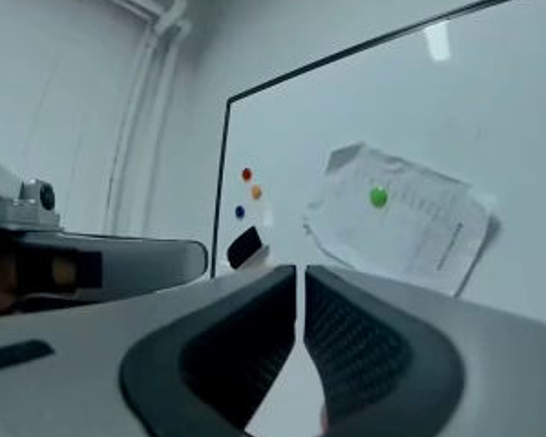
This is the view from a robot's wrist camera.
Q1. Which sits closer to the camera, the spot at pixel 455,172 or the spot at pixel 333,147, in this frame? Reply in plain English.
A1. It's the spot at pixel 455,172.

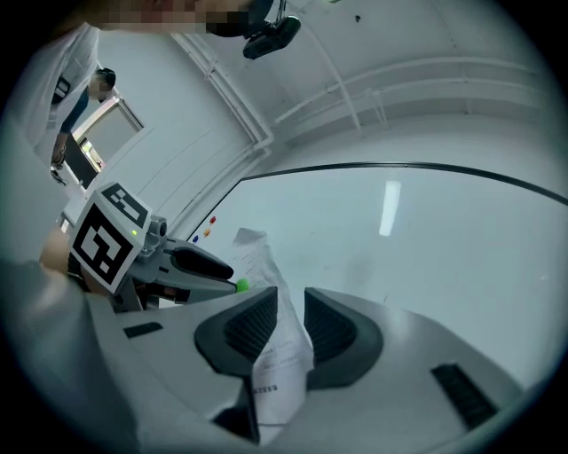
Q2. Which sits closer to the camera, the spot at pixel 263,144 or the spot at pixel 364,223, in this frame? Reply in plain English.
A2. It's the spot at pixel 364,223.

